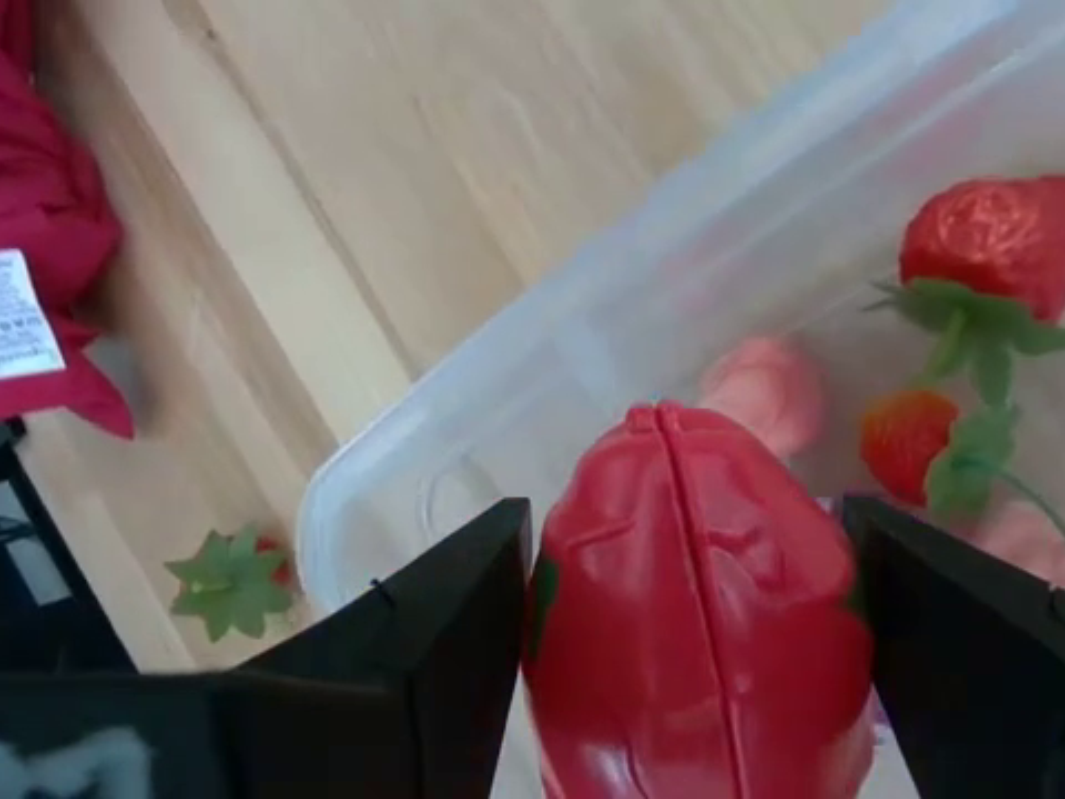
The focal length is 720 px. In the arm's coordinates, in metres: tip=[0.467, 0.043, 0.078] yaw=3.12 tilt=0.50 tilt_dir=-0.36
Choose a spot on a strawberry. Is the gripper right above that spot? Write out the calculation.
Strawberry: pixel (995, 236)
Spot straight below the gripper: (684, 524)
Offset right in the image ≈ 0.038 m
Offset up in the image ≈ 0.044 m
Image right, in the arm's axes = (cos(yaw), sin(yaw)) = (cos(3.12), sin(3.12)) = (-1.000, 0.022)
Image up, in the arm's axes = (-sin(yaw), cos(yaw)) = (-0.022, -1.000)
Move = offset right × image right + offset up × image up = 0.038 × (-1.000, 0.022) + 0.044 × (-0.022, -1.000) = (-0.039, -0.043) m
New position = tip + move = (0.467, 0.043) + (-0.039, -0.043) = (0.428, 0.000) m
Length of the move = √((-0.039)² + (-0.043)²) = 0.058 m
Lined up (within 0.02 m)? 0.058 ≥ 0.02, so no
